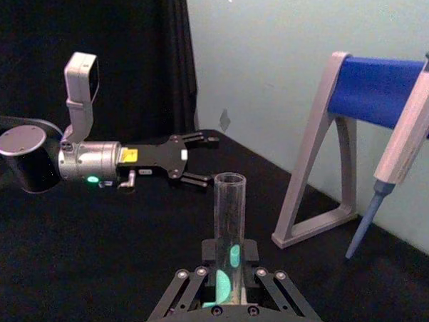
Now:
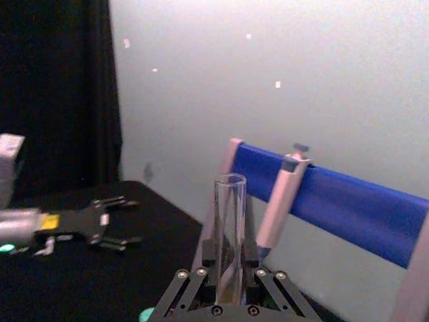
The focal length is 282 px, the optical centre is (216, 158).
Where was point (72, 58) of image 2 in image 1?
[143, 2]
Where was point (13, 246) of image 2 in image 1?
[98, 179]
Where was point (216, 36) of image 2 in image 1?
out of view
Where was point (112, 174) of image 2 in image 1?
[189, 124]
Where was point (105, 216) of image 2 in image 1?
[185, 151]
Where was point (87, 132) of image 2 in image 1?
[162, 81]
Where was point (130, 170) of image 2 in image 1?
[206, 119]
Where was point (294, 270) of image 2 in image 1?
[407, 223]
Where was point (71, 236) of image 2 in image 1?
[152, 171]
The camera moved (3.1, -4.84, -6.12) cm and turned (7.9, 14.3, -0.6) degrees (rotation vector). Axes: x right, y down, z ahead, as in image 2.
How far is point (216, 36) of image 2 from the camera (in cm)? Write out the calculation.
In image 1: out of view, so can't triangulate
Estimated depth ~ 59.4 cm
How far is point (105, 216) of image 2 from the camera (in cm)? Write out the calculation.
In image 1: (185, 151)
Lens distortion: small
With the camera's turn undone = (185, 151) rotated by (-7.9, -14.3, 0.6) degrees = (109, 190)
Parallax in y = 190 - 216 = -26 px
Pixels from centre = 190 - 158 = 32 px
Depth = (focal length * move down - pixels from centre * move ahead) / parallax = (282 * (-4.84) - 32 * (-6.12)) / (-26) = (-1364.88 - (-195.84)) / (-26) = -1169.04 / (-26) = 45.0 cm
